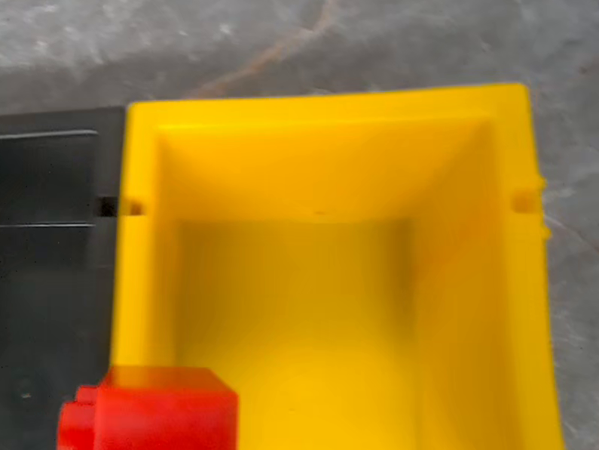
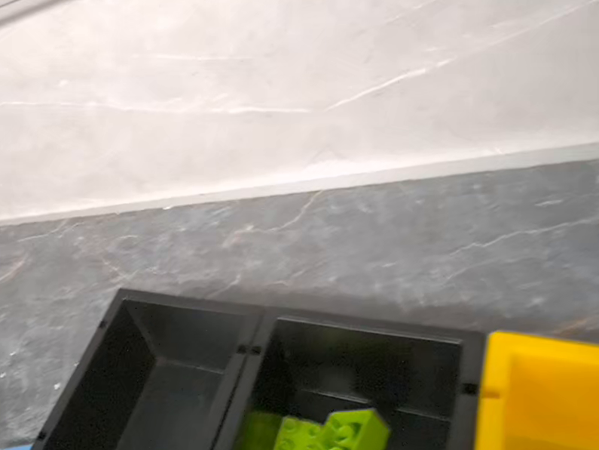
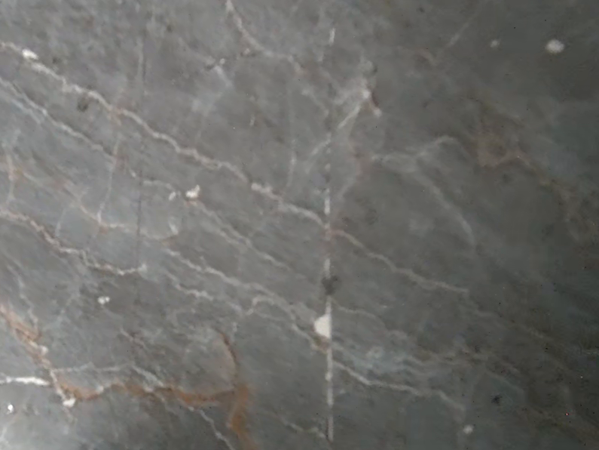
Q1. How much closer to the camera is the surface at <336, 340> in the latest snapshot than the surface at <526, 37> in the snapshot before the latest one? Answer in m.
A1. 0.369 metres

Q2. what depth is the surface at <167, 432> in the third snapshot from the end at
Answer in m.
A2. Approximately 0.062 metres

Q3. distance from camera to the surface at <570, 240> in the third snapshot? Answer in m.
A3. Approximately 0.126 metres

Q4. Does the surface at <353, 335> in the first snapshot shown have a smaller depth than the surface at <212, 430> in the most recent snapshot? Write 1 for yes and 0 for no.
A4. 0

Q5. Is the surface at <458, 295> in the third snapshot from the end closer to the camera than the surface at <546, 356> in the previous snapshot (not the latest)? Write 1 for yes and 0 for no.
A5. 1

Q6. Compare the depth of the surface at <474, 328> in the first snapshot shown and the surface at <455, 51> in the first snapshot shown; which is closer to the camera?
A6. The surface at <474, 328> in the first snapshot shown

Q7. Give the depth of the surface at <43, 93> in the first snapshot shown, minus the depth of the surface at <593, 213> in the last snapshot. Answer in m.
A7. 0.131 metres

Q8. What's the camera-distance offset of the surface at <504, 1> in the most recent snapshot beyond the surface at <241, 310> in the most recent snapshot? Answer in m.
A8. Approximately 0.020 metres

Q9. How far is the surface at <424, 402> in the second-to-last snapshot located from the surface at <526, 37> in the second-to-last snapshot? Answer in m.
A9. Approximately 0.281 metres

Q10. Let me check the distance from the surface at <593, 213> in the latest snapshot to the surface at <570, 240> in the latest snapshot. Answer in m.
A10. Approximately 0.007 metres

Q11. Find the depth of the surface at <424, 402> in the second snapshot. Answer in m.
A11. Approximately 0.341 metres

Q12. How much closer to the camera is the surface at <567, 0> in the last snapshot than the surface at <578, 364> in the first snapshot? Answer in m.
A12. 0.107 metres

